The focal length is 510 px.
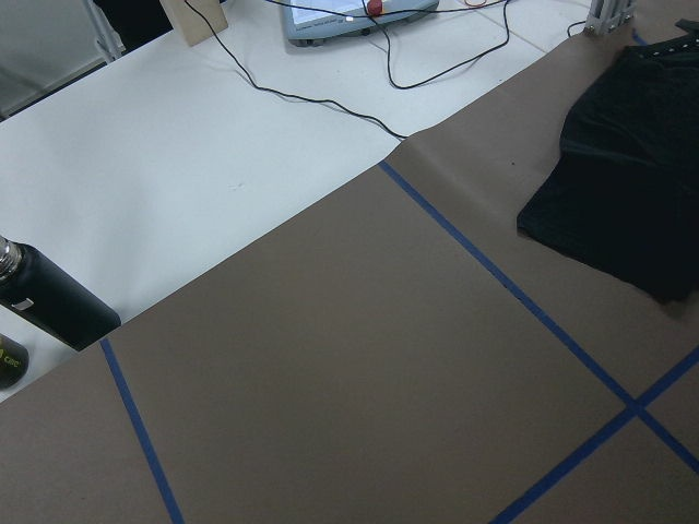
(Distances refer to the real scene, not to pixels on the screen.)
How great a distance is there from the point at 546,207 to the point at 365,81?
1.507ft

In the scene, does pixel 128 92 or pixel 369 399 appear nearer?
pixel 369 399

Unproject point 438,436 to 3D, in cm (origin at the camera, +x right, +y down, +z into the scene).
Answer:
(8.3, 16.1, 47.8)

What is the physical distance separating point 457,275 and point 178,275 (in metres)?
0.416

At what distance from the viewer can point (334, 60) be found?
0.951m

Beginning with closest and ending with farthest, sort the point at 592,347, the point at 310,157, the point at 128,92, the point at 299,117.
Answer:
the point at 592,347 < the point at 310,157 < the point at 299,117 < the point at 128,92

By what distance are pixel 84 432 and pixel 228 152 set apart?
0.504m

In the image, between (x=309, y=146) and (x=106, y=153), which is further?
(x=106, y=153)

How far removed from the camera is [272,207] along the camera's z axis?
2.586 ft

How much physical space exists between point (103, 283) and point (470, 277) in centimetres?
54.5

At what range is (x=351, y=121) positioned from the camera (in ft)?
2.827

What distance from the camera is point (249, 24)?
3.462 ft

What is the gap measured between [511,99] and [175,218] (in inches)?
20.98

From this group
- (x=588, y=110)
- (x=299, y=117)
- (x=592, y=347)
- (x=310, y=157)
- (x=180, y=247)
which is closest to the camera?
(x=592, y=347)

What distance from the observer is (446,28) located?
37.25 inches

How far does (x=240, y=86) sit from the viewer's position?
95.6 centimetres

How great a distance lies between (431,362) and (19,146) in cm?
90.7

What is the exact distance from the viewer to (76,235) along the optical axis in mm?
826

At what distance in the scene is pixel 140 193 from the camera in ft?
2.793

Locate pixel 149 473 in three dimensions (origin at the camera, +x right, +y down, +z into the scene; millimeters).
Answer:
(-199, 207, 503)

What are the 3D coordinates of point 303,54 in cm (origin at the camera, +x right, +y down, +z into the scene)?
(-9.0, -40.5, 97.6)

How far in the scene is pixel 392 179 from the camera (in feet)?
2.118

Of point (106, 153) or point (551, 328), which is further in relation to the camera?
point (106, 153)
